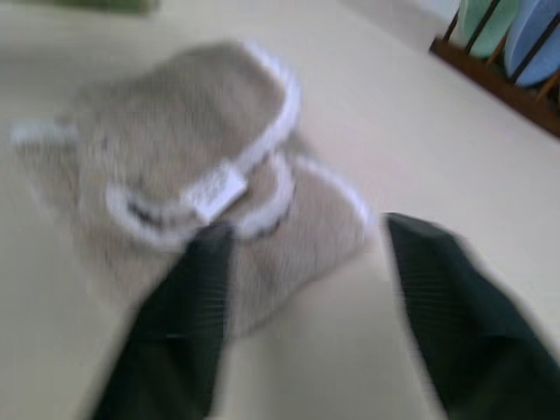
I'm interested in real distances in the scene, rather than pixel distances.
Tell me how far it is between the point at column 209, row 217 and the point at column 502, row 108. Answer: 15.8 inches
please estimate depth for the point at column 502, row 108 Answer: 15.6 inches
How long would a straight line from the point at column 268, row 318 to the point at column 67, row 195 be? Answer: 3.8 inches
Depth reading at the point at column 268, row 318? Answer: 5.6 inches
